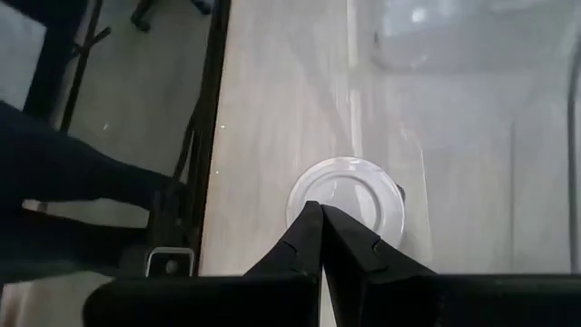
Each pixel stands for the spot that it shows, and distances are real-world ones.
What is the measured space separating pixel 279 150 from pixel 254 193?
0.120 ft

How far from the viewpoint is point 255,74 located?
24.1 centimetres

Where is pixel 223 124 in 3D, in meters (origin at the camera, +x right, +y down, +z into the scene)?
(-0.057, -0.033, 0.240)

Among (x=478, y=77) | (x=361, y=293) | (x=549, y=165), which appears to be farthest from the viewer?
(x=478, y=77)

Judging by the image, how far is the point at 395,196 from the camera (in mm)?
190

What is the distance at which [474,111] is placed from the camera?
18.7 cm

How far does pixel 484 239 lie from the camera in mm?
171

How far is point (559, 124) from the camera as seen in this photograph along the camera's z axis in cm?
17.3

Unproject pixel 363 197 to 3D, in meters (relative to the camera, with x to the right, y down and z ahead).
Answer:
(0.046, 0.022, 0.195)

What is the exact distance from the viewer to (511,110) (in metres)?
0.181

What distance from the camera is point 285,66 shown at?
23.5 centimetres

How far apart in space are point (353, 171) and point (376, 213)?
3.2cm

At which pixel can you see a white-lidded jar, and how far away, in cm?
(348, 196), 19.8 cm

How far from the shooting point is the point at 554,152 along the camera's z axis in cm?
17.0

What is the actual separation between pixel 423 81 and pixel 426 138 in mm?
41

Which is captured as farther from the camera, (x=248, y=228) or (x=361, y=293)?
(x=248, y=228)

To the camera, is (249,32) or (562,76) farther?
(249,32)

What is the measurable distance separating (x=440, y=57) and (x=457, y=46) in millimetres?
13
